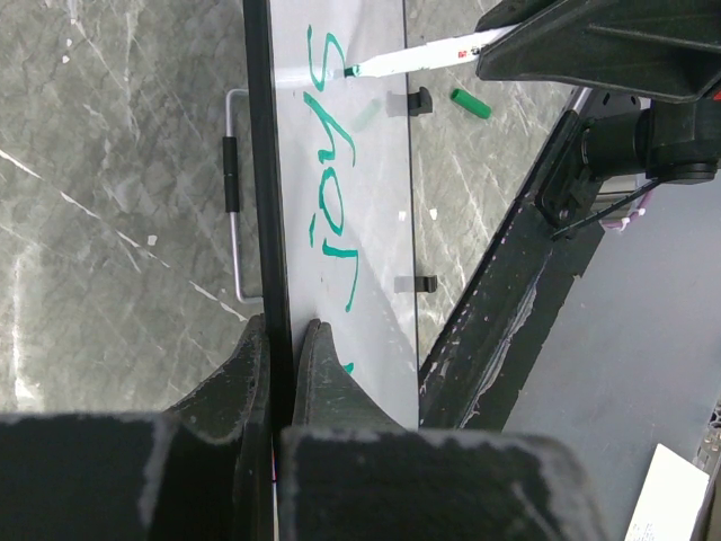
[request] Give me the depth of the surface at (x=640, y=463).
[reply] 649 millimeters
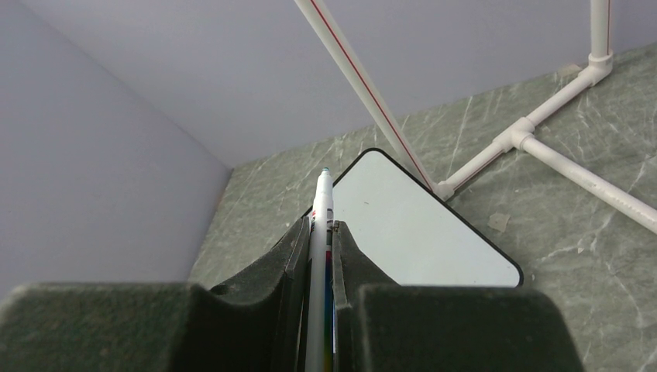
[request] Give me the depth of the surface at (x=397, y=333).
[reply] 31 millimeters
